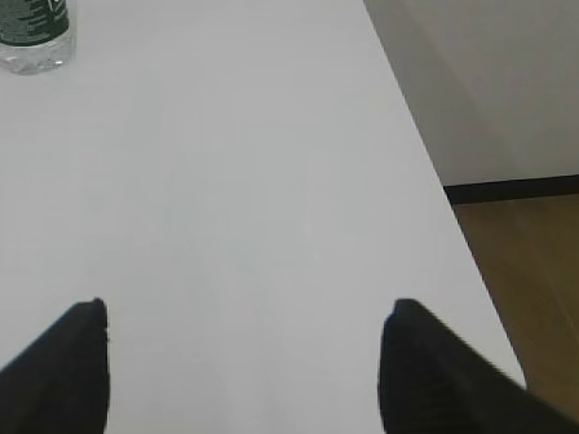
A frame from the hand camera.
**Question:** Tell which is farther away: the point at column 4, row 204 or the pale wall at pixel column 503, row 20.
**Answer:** pale wall at pixel column 503, row 20

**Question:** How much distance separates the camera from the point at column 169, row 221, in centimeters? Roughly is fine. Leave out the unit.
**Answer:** 40

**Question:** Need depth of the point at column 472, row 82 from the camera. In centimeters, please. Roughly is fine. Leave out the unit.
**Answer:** 104

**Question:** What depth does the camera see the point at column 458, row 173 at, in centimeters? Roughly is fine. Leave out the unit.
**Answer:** 128

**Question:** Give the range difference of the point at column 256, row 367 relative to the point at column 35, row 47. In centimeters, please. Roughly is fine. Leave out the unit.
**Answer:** -8

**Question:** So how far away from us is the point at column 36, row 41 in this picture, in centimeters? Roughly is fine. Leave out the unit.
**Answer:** 43

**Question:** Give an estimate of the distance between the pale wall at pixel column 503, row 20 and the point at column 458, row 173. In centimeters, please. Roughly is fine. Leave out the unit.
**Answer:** 40

